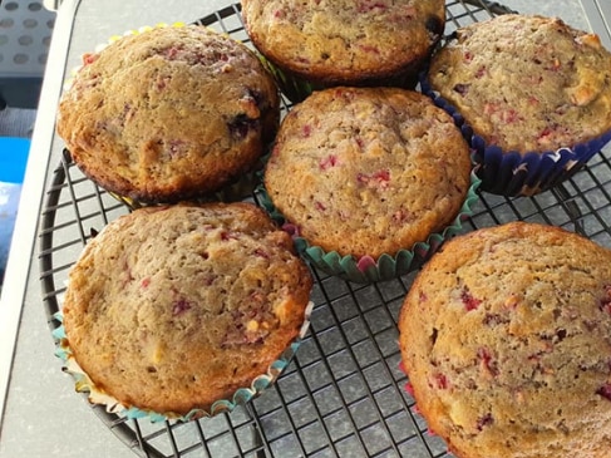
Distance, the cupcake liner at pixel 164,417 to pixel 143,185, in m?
0.078 meters.
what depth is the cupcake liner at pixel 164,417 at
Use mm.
345 millimeters.
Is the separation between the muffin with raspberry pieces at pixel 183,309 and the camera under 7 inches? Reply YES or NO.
NO.
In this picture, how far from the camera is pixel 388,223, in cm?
36.7 centimeters.
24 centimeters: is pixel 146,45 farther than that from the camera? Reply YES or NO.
YES.
